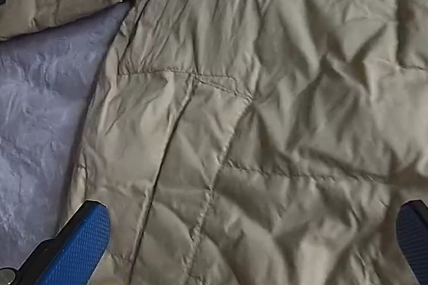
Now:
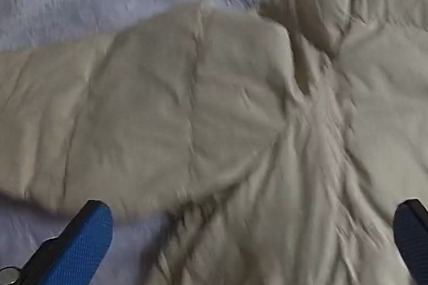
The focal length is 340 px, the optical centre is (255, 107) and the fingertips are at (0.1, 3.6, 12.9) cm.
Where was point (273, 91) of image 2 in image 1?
out of view
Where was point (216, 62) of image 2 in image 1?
out of view
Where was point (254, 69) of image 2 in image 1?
out of view
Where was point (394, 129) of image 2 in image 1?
out of view
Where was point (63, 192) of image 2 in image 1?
[57, 6]
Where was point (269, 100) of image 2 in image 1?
out of view
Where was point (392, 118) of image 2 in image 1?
out of view
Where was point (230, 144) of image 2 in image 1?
out of view
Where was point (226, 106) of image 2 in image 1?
out of view
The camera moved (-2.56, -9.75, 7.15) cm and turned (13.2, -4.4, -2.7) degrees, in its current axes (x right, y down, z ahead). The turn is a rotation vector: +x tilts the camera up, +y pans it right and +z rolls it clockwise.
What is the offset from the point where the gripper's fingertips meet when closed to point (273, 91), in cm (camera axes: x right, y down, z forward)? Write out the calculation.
In image 1: out of view, so can't triangulate
Depth by eye ≈ 19.2 cm
Right of the camera = (x - centre x) * depth / focal length = (273 - 255) * 19.2 / 340 = 1.0 cm
Down from the camera = (y - centre y) * depth / focal length = (91 - 107) * 19.2 / 340 = -0.9 cm
Offset = (right, down, depth) - fingertips = (1.0, -0.9, 19.2) - (0.1, 3.6, 12.9) = (0.9, -4.5, 6.3) cm
Would the fingertips close on that exact spot? no
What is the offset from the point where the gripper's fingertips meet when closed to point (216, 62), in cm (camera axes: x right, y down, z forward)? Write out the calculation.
In image 1: out of view, so can't triangulate
Depth by eye ≈ 21.1 cm
Right of the camera = (x - centre x) * depth / focal length = (216 - 255) * 21.1 / 340 = -2.4 cm
Down from the camera = (y - centre y) * depth / focal length = (62 - 107) * 21.1 / 340 = -2.8 cm
Offset = (right, down, depth) - fingertips = (-2.4, -2.8, 21.1) - (0.1, 3.6, 12.9) = (-2.5, -6.4, 8.2) cm
Would the fingertips close on that exact spot? no
